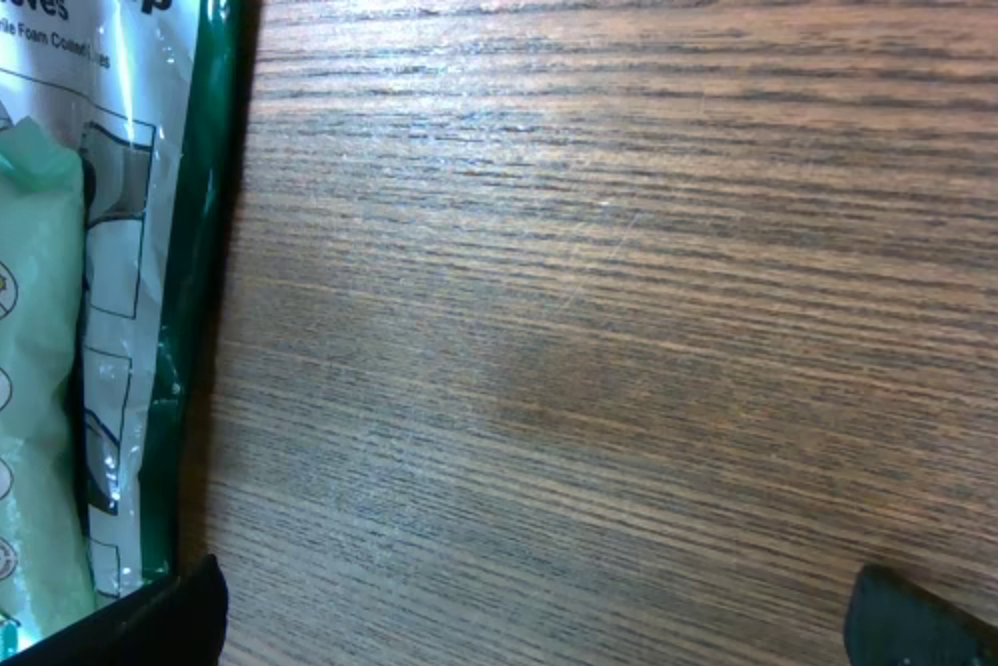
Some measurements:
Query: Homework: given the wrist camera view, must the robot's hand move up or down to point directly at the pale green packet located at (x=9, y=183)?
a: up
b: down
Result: a
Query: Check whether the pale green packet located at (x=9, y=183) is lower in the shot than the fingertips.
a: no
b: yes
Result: a
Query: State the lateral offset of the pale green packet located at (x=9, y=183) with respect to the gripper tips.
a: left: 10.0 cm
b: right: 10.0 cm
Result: a
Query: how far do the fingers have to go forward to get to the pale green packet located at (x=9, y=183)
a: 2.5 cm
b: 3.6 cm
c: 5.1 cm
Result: c
